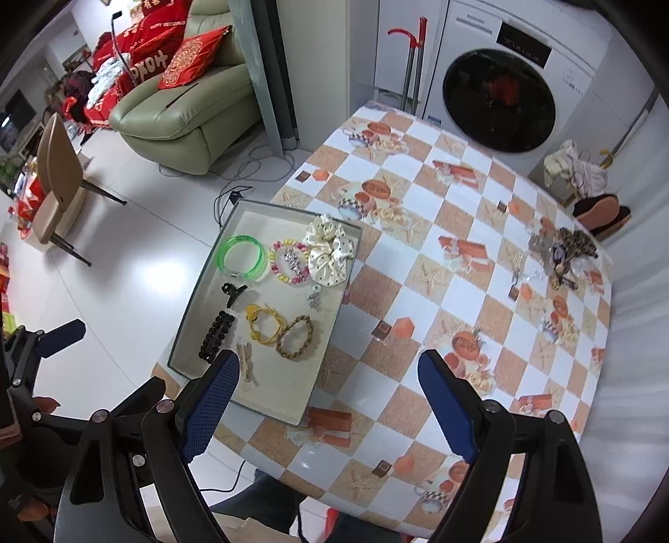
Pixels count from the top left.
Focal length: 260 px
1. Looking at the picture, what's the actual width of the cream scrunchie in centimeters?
6.4 centimetres
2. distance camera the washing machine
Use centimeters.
62.3 centimetres
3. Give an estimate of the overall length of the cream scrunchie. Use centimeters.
9.8 centimetres
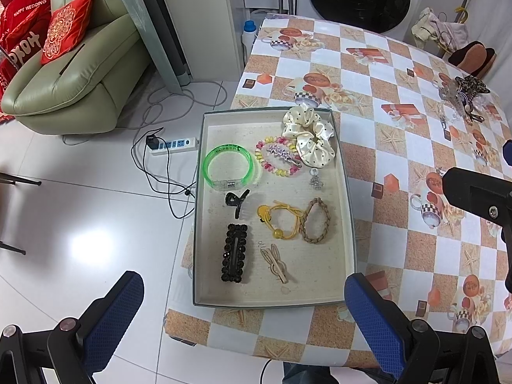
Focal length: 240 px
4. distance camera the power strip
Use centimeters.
104.5 centimetres
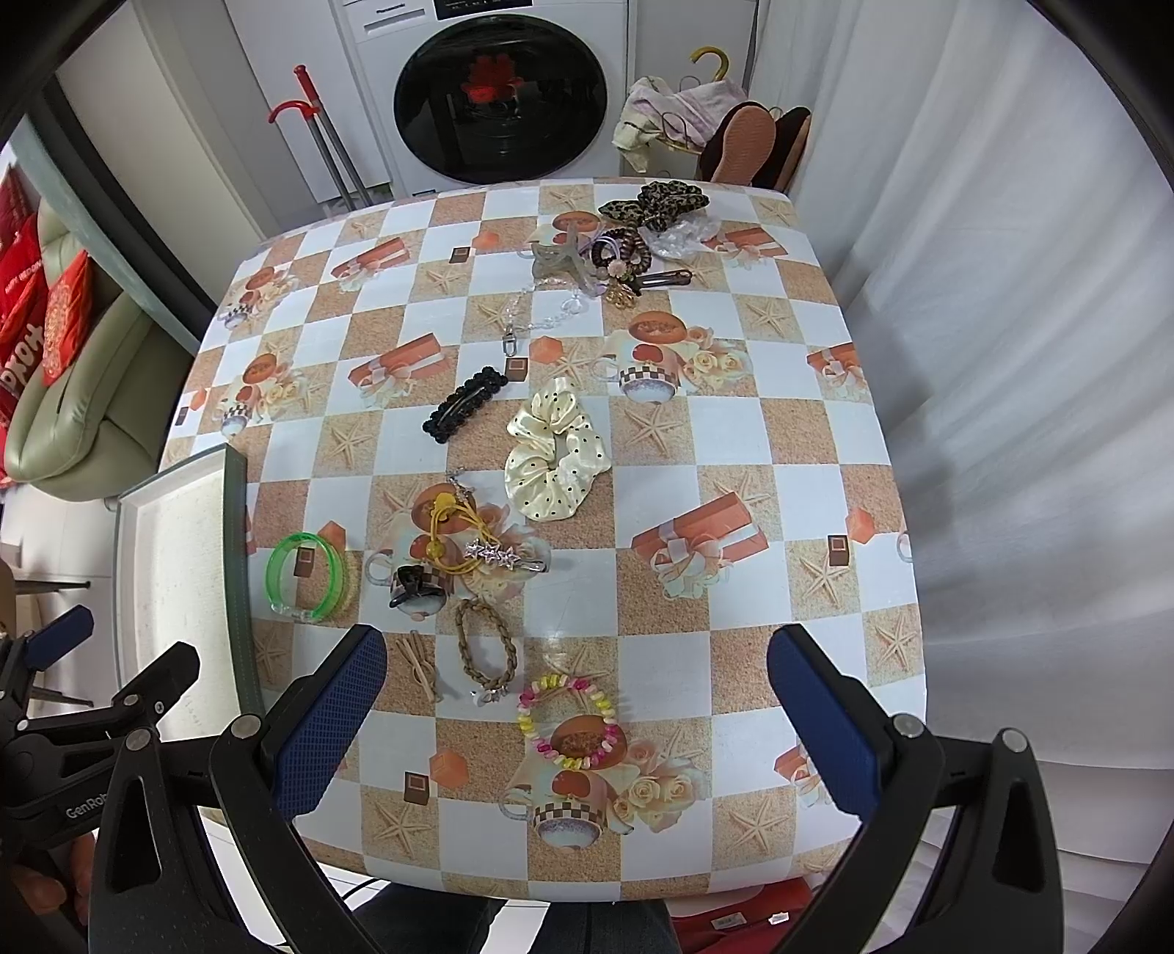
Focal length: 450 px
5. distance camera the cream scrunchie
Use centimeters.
33.4 centimetres
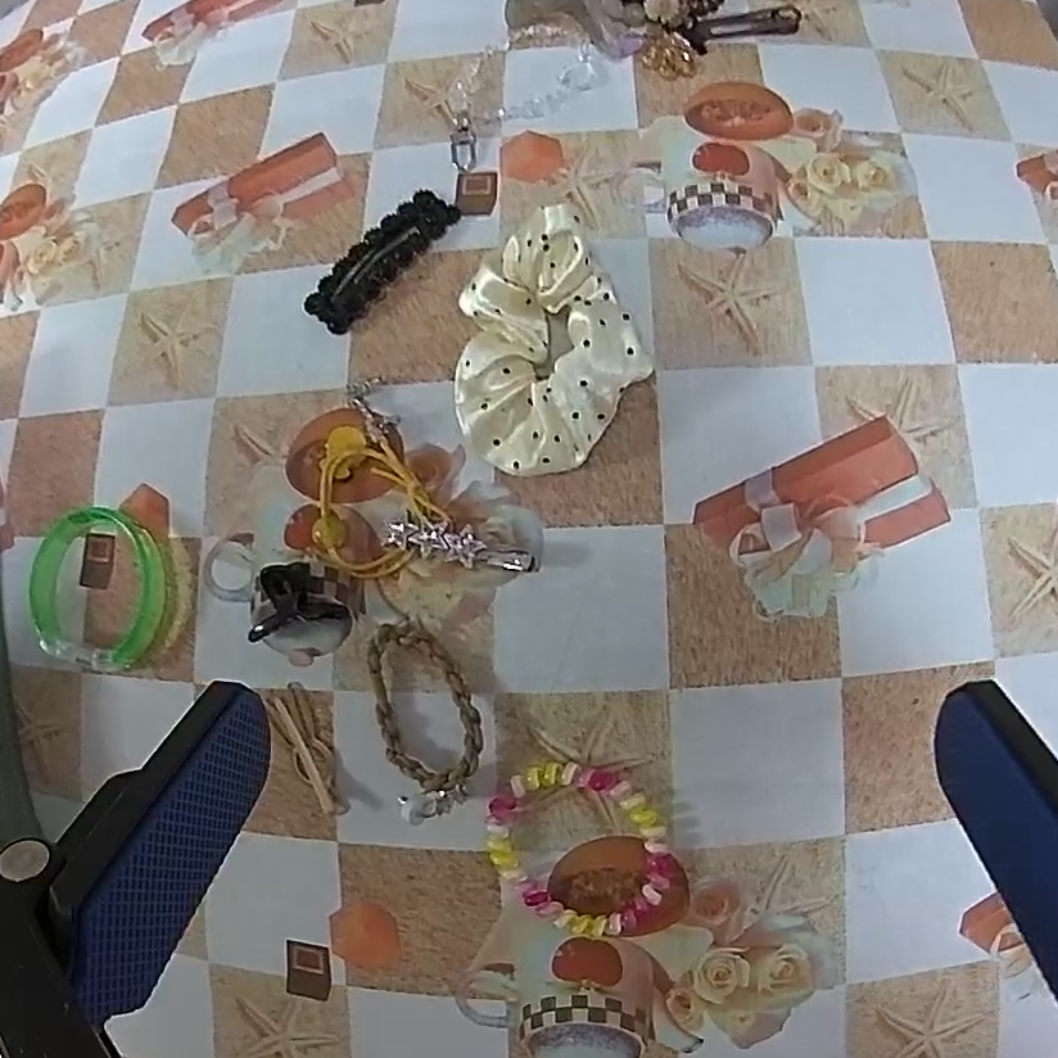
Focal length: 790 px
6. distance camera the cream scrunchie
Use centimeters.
31.2 centimetres
